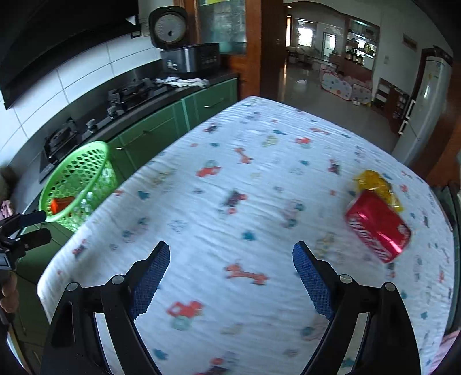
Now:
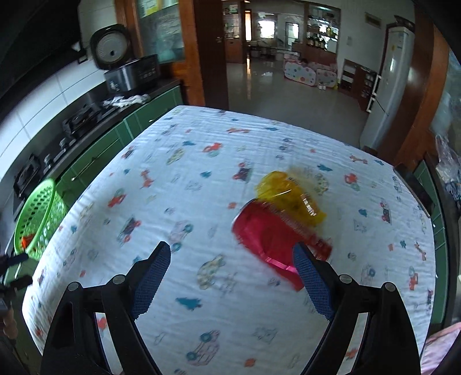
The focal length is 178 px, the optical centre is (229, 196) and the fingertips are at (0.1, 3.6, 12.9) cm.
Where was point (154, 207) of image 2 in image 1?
[260, 183]
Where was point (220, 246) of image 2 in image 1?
[330, 225]
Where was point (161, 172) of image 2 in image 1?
[258, 152]
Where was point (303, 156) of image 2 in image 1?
[372, 164]
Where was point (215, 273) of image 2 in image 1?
[329, 248]
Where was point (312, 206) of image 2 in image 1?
[396, 199]
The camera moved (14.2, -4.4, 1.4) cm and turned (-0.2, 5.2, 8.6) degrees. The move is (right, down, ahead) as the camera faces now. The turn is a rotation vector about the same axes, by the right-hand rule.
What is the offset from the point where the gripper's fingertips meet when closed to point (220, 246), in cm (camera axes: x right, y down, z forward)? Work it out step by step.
Match in image 1: (330, 225)
Lens distortion: too large to triangulate
Depth by eye ≈ 22.7 cm
Right of the camera = (x − centre x) × depth / focal length = (220 − 229) × 22.7 / 178 = -1.1 cm
Down from the camera = (y − centre y) × depth / focal length = (246 − 196) × 22.7 / 178 = 6.4 cm
Offset = (right, down, depth) − fingertips = (-1.1, 6.4, 22.7) − (0.1, 3.6, 12.9) = (-1.2, 2.8, 9.8) cm
Between the fingers? no
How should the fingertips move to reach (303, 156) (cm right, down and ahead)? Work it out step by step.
Match in image 1: (372, 164)
Lens distortion: too large to triangulate
Depth by eye ≈ 32.1 cm
Right of the camera ≈ 14.5 cm
Down from the camera ≈ -7.8 cm
Offset = (right, down, depth) − fingertips = (14.5, -7.8, 32.1) − (0.1, 3.6, 12.9) = (14.4, -11.4, 19.2) cm
Between the fingers? no
